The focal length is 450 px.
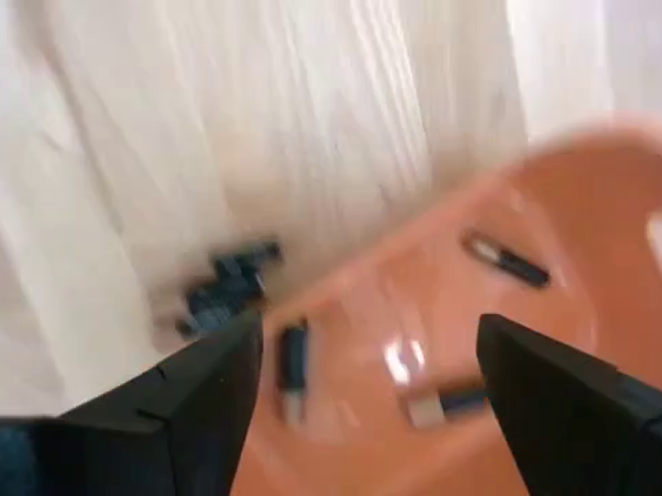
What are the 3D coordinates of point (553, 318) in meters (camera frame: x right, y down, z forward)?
(0.112, 0.036, 0.222)

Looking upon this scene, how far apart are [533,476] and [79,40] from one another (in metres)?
0.211

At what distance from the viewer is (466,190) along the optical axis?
207 millimetres

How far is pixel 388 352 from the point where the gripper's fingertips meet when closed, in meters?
0.111

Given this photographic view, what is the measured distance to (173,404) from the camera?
61 mm

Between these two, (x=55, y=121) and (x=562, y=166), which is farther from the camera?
(x=562, y=166)

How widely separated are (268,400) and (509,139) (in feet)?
0.547

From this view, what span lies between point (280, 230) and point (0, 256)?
0.391 ft

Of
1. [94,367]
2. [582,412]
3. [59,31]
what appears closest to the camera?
[582,412]

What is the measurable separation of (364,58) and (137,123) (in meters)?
0.100

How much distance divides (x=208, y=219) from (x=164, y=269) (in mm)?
30

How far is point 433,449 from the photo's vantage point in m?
0.225

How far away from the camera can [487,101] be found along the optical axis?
201mm

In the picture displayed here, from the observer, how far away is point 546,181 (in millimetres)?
210

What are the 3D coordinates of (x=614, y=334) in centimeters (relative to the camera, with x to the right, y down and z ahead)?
(14.5, 4.4, 22.4)

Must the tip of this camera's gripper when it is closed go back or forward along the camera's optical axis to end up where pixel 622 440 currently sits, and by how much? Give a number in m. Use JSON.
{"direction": "back", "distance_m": 0.049}

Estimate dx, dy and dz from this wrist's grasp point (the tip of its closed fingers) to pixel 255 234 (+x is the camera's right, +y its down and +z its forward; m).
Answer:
(-0.044, -0.025, 0.090)

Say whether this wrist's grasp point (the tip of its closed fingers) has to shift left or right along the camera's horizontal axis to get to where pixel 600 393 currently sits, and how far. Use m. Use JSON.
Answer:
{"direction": "right", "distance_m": 0.029}

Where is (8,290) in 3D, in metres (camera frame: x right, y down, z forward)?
(-0.139, 0.018, 0.190)

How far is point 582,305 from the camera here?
22.2 cm

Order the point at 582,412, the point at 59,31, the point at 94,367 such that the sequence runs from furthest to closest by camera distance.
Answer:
the point at 94,367
the point at 59,31
the point at 582,412

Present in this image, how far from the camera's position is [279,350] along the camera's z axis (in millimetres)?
207

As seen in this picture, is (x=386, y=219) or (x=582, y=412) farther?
(x=386, y=219)

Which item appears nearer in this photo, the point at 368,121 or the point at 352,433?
the point at 368,121

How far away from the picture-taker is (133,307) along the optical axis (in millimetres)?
197

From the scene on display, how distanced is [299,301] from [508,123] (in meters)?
0.126

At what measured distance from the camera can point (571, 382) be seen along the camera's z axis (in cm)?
7.1
